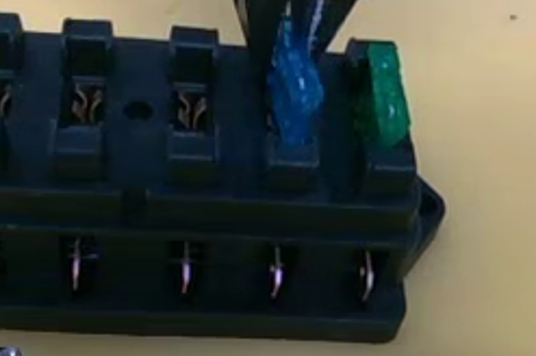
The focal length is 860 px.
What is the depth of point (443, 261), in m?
0.152
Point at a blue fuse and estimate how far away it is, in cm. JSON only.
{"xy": [294, 90], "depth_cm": 12.5}
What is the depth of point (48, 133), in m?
0.130
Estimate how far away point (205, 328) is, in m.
0.140
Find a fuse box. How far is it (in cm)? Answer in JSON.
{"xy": [126, 202], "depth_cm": 12.7}
